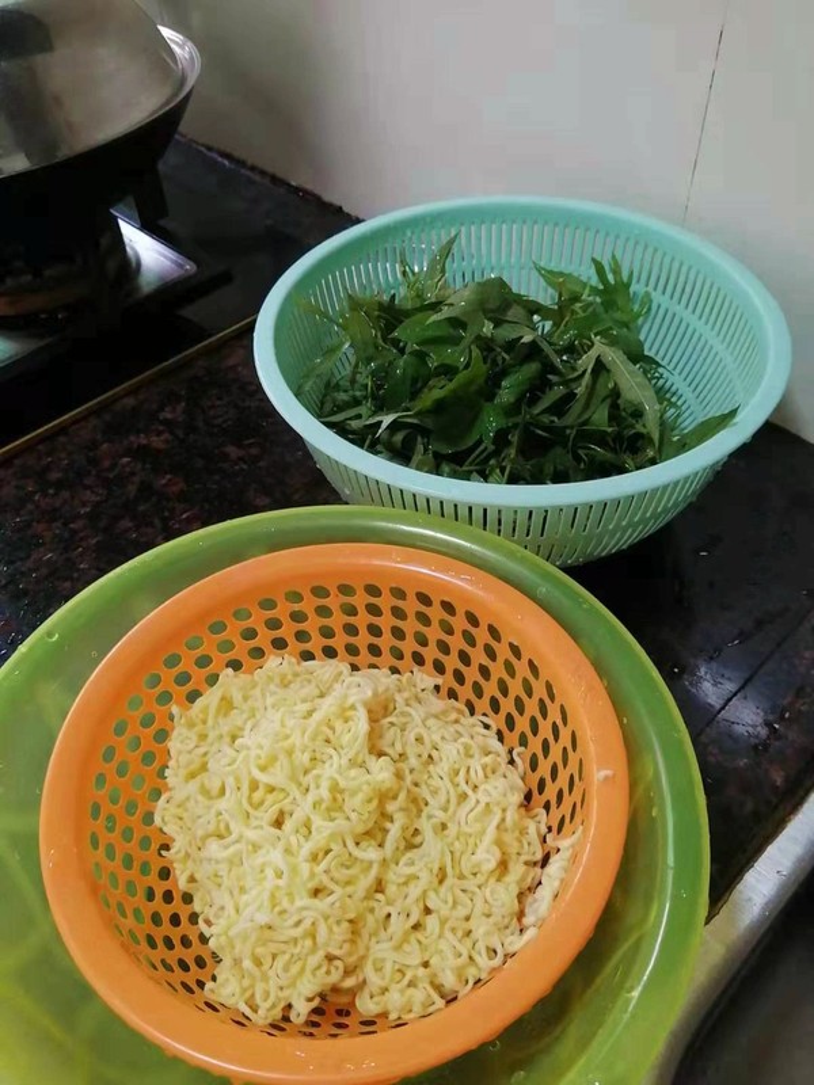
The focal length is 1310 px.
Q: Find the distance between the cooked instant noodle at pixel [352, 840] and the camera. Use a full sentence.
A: In this image, the depth of the cooked instant noodle at pixel [352, 840] is roughly 53.0 cm.
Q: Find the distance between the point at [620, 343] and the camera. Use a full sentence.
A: In this image, the depth of the point at [620, 343] is roughly 65.5 cm.
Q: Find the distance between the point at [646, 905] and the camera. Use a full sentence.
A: In this image, the depth of the point at [646, 905] is roughly 48.6 cm.
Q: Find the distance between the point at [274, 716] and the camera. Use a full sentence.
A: In this image, the depth of the point at [274, 716] is roughly 56.0 cm.
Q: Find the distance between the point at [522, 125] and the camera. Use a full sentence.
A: In this image, the depth of the point at [522, 125] is roughly 74.4 cm.
